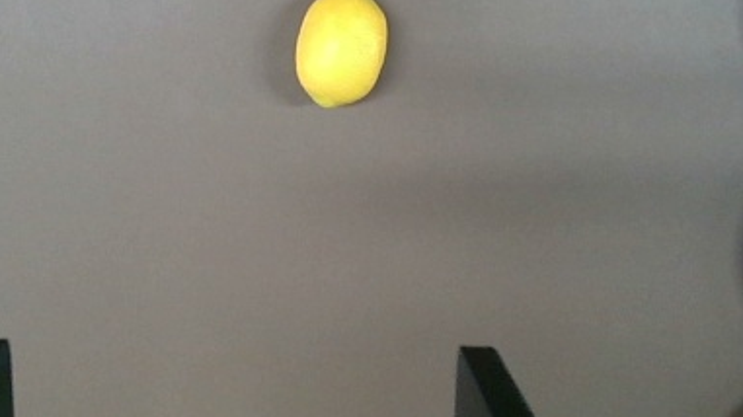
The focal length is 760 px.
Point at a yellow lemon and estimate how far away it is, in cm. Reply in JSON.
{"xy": [344, 43], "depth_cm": 51.6}
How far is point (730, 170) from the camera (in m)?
0.587
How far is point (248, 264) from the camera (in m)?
0.595
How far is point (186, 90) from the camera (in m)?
0.579
